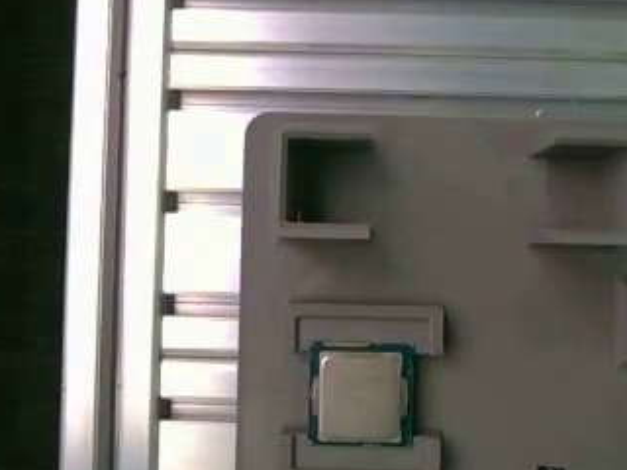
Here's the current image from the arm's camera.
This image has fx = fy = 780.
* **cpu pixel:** [359, 396]
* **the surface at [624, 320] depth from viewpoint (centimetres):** 29
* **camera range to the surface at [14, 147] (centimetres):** 118
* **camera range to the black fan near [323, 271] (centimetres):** No black fan in view.
